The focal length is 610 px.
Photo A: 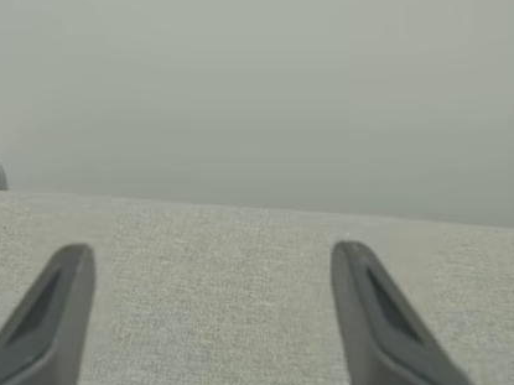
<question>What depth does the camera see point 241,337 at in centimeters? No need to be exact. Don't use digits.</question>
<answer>thirty-four centimetres</answer>
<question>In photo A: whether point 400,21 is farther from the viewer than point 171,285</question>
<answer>yes</answer>
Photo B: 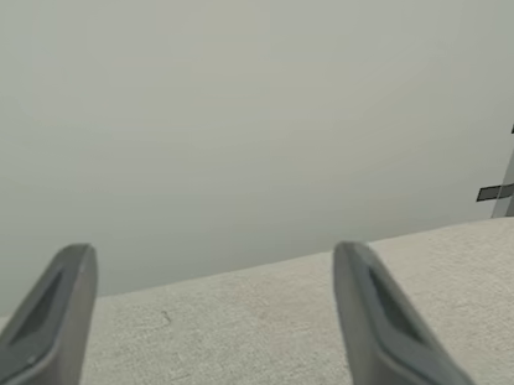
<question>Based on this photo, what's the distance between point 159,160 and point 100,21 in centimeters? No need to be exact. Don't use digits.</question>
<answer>fifteen centimetres</answer>
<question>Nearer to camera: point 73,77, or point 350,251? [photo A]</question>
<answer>point 350,251</answer>
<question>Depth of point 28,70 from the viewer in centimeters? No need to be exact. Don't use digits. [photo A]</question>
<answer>sixty-nine centimetres</answer>
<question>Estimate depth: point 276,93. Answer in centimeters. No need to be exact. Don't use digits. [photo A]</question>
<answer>sixty-seven centimetres</answer>
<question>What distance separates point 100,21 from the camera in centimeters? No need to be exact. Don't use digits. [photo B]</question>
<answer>fifty-one centimetres</answer>
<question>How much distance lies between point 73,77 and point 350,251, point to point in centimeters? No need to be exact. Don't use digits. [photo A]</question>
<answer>sixty-four centimetres</answer>
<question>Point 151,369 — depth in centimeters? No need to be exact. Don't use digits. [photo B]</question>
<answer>thirty-three centimetres</answer>
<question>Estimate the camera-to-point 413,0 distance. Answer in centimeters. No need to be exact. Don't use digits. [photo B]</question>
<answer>sixty-four centimetres</answer>
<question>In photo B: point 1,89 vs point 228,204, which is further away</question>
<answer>point 228,204</answer>
